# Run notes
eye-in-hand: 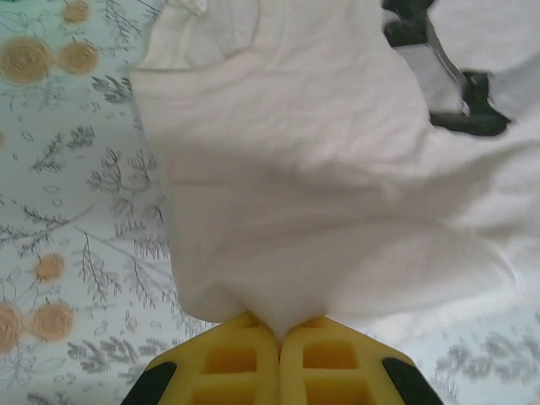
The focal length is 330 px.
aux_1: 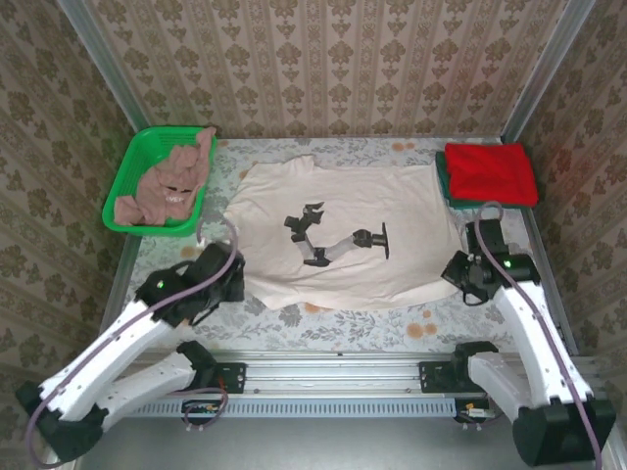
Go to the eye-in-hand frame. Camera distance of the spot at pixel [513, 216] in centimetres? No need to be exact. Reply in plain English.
Approximately 27 centimeters.
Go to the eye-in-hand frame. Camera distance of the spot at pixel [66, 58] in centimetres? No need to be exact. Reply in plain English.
26 centimeters, roughly.
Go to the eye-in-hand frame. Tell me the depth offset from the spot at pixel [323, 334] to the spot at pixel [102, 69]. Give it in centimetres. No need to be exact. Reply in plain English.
About 19 centimeters further away.
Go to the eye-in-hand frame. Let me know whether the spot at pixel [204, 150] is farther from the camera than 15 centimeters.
Yes.
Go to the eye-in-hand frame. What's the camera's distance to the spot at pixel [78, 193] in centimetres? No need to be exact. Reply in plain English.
That's 25 centimeters.
